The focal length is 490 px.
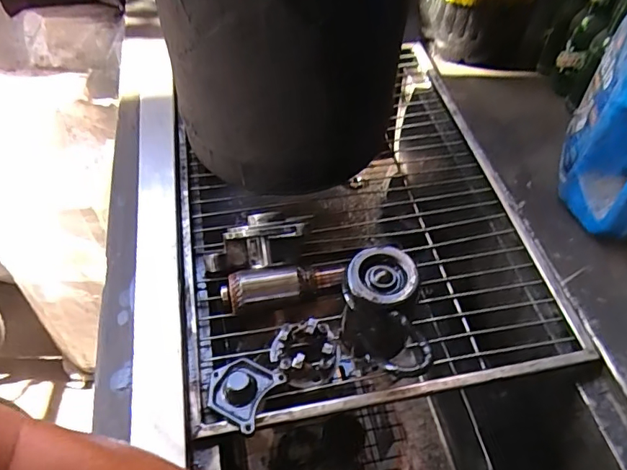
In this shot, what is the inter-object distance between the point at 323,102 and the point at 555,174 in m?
0.348

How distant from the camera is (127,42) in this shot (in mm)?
872

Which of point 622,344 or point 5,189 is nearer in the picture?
point 622,344

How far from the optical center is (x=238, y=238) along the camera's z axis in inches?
21.01

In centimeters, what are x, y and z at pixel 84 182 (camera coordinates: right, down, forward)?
(-42.2, -9.8, 90.9)

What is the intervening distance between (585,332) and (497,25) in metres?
0.488

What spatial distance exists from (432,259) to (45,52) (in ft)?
3.170

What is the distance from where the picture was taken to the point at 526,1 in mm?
740

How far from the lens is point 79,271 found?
102.5 centimetres

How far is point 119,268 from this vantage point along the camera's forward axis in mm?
563

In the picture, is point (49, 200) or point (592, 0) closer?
point (592, 0)

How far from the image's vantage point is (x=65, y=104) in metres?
0.951

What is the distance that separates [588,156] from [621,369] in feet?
0.796

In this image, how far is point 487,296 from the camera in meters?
0.572

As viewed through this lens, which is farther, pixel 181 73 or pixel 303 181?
pixel 303 181

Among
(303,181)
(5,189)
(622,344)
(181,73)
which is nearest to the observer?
(622,344)

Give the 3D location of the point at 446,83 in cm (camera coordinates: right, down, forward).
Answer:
(21.5, -24.5, 79.6)

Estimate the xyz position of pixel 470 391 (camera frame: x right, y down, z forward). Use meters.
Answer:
(0.214, 0.213, 0.671)

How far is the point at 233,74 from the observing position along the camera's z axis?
0.488m

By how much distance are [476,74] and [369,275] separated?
0.531m

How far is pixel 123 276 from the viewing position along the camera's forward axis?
0.556 metres

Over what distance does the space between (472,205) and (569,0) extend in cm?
35.4

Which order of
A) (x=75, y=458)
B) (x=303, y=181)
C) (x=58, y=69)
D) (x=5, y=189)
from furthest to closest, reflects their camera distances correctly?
(x=58, y=69) > (x=5, y=189) > (x=303, y=181) > (x=75, y=458)
